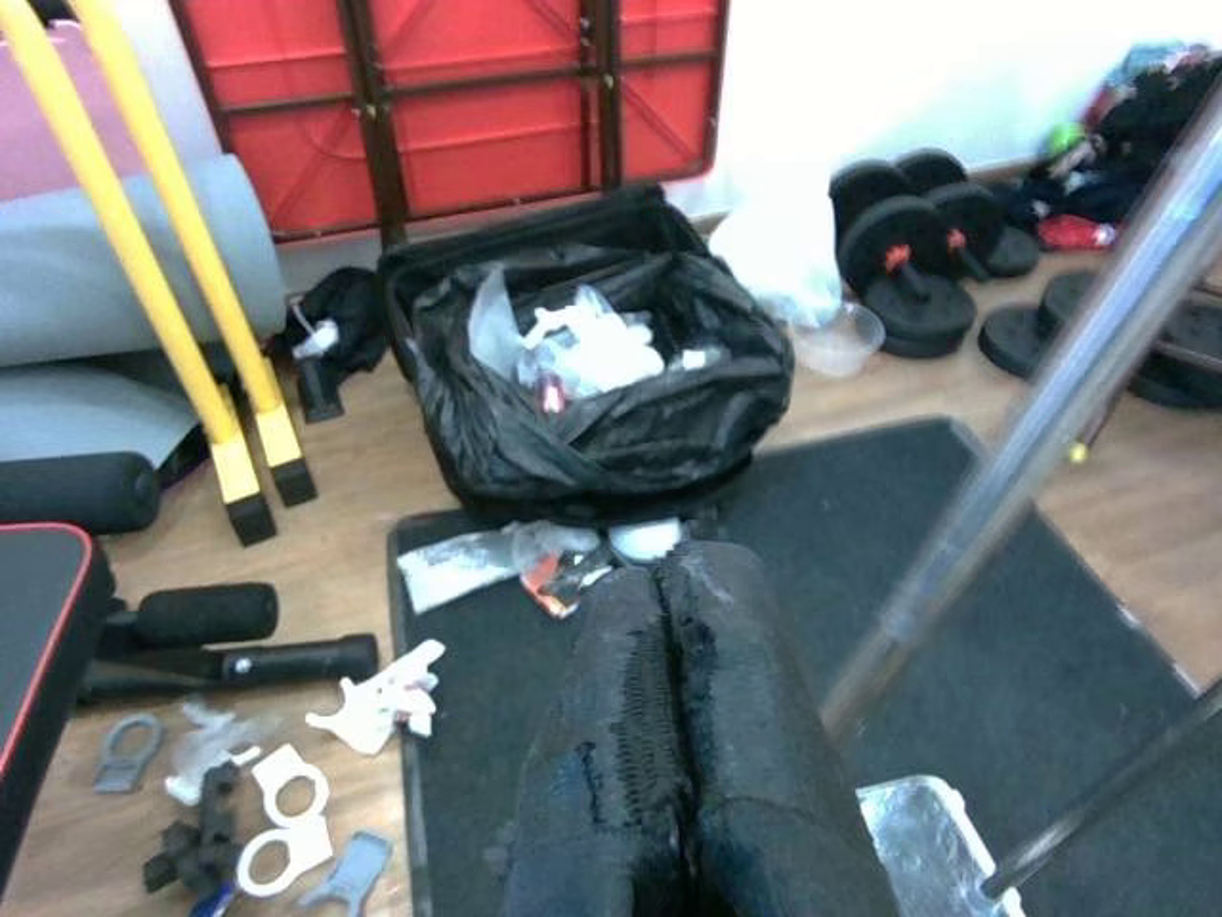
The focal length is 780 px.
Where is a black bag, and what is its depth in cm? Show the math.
Position in the image: (642, 449)
Endpoints: (423, 409), (771, 321)
Apparent size = sqrt((771 - 423)^2 + (409 - 321)^2) = 359 px
Physical size: about 46.2 cm
Depth = focal length * physical size / apparent size = 780 * 46.2 / 359 = 100.4 cm
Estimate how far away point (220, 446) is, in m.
1.106
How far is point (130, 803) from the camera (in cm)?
80.1
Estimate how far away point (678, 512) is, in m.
1.016
